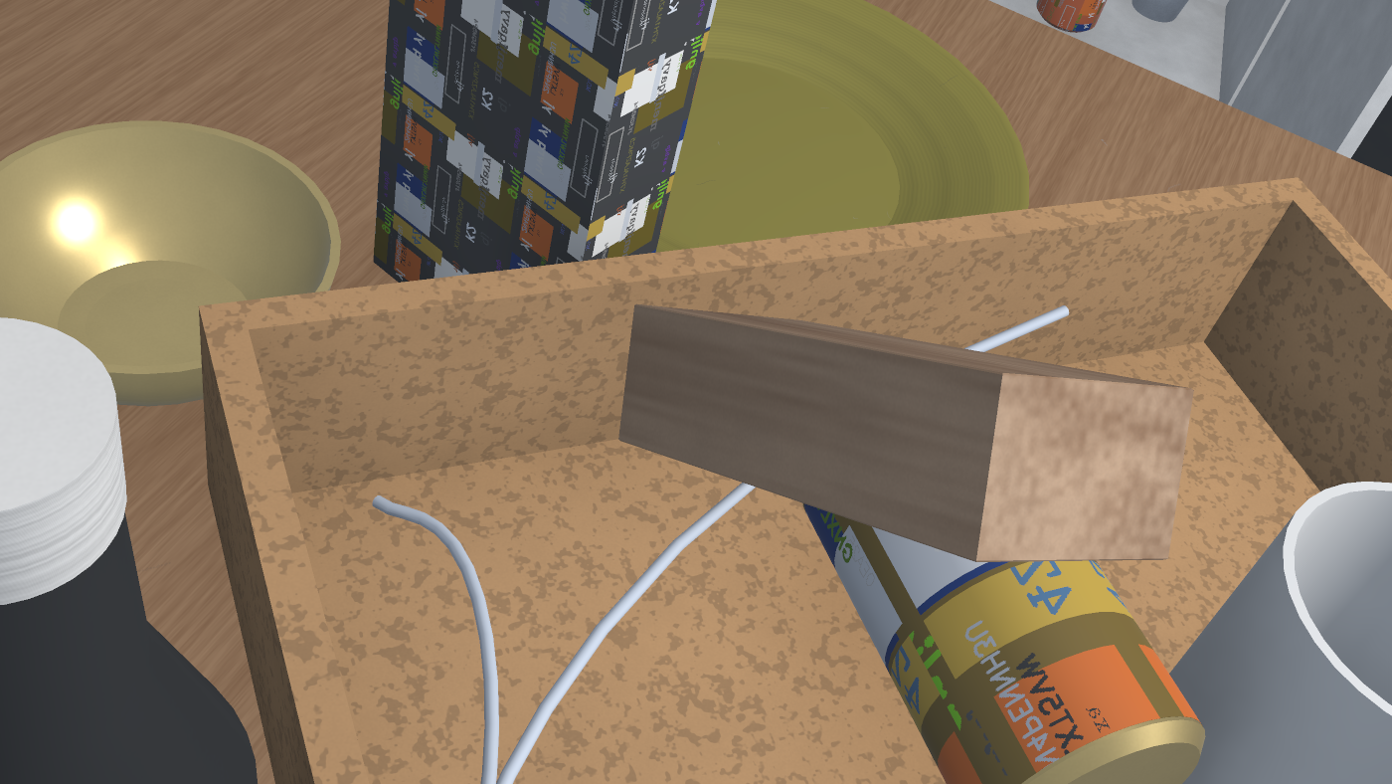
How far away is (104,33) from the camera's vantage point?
585 mm

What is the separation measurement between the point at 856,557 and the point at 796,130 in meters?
0.249

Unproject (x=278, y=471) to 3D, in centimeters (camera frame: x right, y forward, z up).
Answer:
(-10.1, 36.9, -1.9)

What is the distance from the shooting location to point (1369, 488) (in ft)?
1.367

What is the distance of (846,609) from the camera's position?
18.33 inches

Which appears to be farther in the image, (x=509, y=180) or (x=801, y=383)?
(x=509, y=180)

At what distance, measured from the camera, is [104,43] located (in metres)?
0.581

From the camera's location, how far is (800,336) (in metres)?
0.347

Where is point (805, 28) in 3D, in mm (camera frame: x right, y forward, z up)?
(48, 661, 158)

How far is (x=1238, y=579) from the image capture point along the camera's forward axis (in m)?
0.506

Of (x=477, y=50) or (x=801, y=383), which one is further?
(x=477, y=50)

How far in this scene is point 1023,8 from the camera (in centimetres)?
179.1

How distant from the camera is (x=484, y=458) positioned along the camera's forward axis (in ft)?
1.560

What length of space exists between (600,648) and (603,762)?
3.7cm

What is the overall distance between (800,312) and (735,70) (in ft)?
0.658

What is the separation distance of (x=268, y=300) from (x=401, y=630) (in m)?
0.099

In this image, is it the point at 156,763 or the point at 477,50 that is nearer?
the point at 156,763
